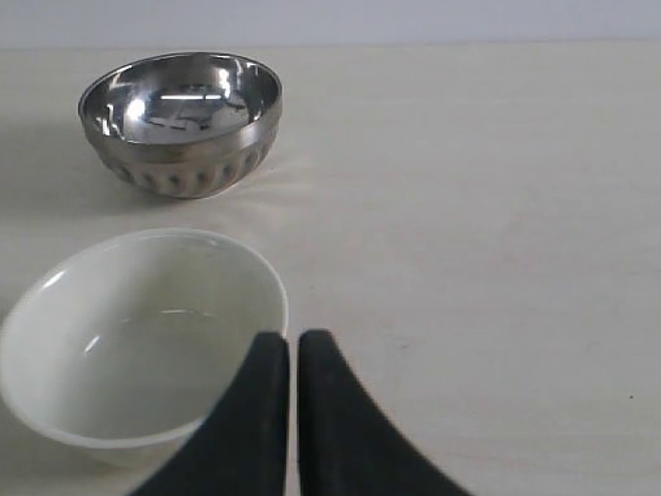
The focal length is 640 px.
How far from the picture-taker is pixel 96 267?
1.062 feet

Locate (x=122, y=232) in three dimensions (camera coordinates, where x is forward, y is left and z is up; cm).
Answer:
(42.0, 13.8, 1.0)

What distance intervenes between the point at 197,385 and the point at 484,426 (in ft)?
0.454

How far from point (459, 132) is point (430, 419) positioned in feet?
0.918

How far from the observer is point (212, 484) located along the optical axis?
0.070 meters

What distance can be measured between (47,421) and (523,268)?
0.272 meters

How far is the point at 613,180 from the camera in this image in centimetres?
46.9

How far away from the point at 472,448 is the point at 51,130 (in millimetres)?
417

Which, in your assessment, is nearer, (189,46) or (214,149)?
(214,149)

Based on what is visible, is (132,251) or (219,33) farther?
(219,33)

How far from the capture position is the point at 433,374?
33.3 centimetres

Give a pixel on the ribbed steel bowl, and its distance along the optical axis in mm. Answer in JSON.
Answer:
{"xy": [181, 121], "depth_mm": 459}

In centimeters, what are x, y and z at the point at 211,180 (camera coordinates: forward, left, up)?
(40.3, 7.6, 4.3)

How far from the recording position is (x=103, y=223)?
428mm

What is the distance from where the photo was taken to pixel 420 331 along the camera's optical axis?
0.355 m

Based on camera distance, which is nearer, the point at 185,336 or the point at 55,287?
the point at 55,287

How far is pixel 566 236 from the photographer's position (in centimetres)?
41.9

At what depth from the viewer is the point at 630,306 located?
372mm

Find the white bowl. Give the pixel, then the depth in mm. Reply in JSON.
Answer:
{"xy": [142, 339], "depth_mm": 341}
